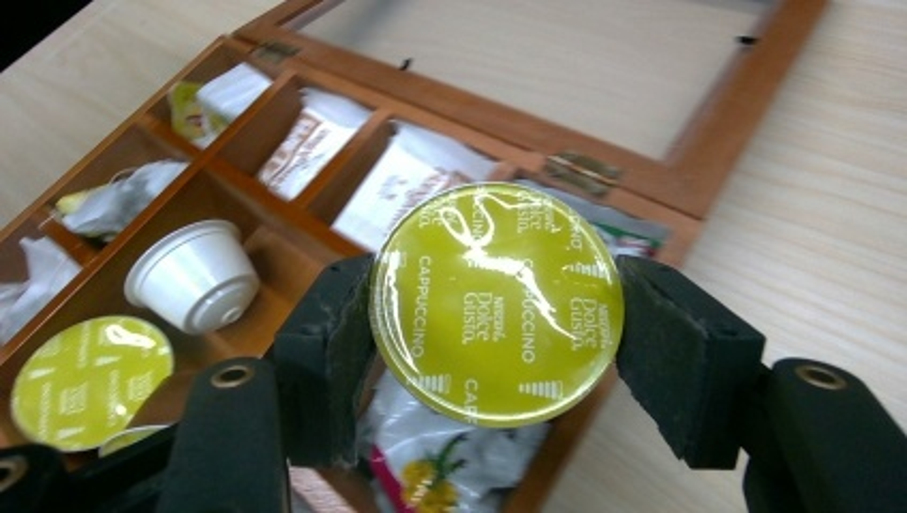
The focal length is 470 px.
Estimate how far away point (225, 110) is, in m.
0.228
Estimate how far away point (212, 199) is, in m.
0.216
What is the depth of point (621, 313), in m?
0.085
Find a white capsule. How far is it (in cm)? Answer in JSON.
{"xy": [195, 276], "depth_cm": 19.1}
